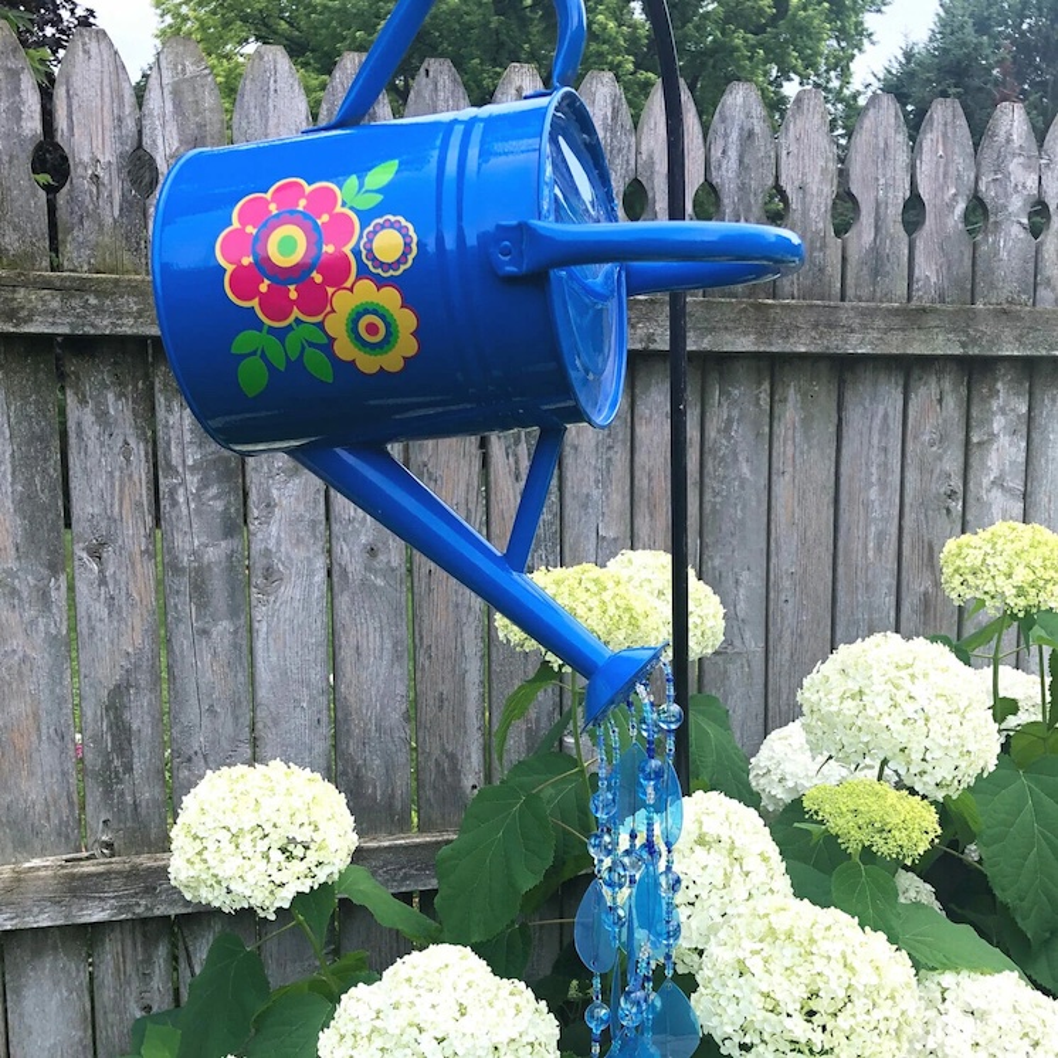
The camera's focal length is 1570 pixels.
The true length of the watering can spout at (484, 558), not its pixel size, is 22.6 centimetres.
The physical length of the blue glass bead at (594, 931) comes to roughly 5.4 centimetres.
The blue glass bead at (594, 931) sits 94.1 centimetres from the camera.
